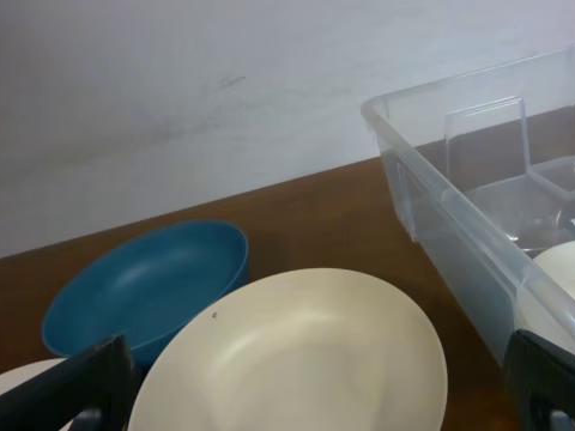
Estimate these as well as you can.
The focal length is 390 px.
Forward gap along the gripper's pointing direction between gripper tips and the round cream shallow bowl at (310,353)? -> 16.3 centimetres.
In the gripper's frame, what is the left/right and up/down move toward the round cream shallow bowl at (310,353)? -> Left 1.0 centimetres / down 16.6 centimetres.
